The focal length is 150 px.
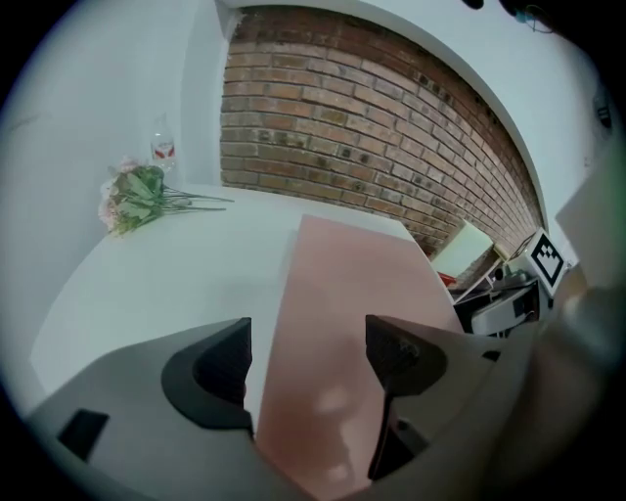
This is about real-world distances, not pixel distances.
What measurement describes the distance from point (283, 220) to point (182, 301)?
0.241 m

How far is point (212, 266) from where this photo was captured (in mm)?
195

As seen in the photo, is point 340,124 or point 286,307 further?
point 340,124

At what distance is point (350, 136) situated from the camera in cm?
46.9

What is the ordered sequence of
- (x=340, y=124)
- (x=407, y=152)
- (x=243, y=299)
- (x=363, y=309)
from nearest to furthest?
(x=363, y=309) → (x=243, y=299) → (x=340, y=124) → (x=407, y=152)

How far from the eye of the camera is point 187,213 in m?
0.266

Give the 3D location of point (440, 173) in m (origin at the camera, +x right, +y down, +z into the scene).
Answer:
(0.615, -0.359, 0.536)

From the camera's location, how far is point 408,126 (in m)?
0.425

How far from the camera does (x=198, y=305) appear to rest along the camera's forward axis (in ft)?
0.486

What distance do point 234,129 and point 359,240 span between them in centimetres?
62.6

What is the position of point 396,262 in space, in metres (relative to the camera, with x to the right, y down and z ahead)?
(0.091, 0.016, 0.149)

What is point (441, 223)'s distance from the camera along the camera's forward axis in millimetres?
719

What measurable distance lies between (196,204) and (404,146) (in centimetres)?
75.1

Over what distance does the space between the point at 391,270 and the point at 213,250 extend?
0.261 meters

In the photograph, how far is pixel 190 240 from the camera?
0.218 meters

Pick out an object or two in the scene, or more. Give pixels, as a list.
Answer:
- brick wall [372, 108]

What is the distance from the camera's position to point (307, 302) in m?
0.124

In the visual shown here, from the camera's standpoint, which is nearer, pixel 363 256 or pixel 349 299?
pixel 349 299
